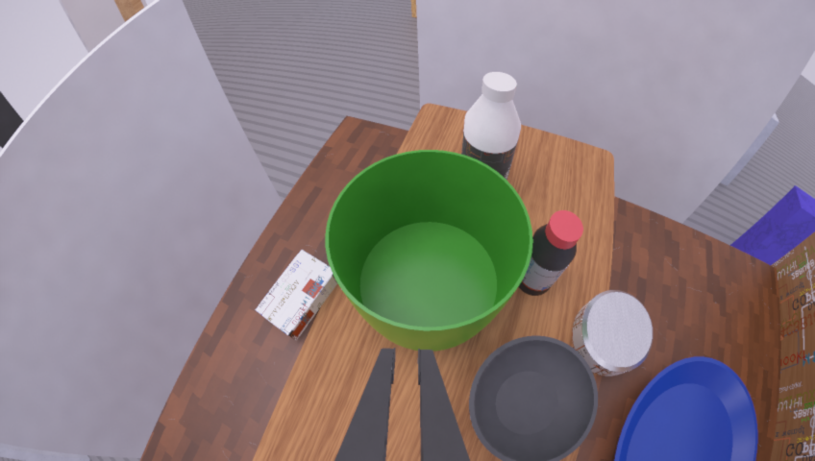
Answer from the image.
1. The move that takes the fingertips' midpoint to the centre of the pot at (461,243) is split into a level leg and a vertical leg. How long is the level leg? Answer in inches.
4.3
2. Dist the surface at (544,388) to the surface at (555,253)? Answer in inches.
5.3
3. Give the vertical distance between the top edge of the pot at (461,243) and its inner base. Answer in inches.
4.3
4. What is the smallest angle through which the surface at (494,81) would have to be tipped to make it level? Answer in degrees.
0
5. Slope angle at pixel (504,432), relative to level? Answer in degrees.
32
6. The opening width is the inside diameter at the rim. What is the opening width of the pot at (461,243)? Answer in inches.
6.2
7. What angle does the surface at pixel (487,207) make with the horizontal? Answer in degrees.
87
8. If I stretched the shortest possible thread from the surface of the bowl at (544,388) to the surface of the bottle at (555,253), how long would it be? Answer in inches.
2.0
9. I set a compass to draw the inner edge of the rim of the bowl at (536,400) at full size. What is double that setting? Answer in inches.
4.4
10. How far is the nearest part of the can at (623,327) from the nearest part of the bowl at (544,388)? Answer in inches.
0.3
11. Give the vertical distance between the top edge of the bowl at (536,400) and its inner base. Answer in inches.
1.2
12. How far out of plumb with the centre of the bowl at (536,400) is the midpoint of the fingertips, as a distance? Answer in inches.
4.2
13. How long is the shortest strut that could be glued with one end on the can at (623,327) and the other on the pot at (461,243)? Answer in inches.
3.2
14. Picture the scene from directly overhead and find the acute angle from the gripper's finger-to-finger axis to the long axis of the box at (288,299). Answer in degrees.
60
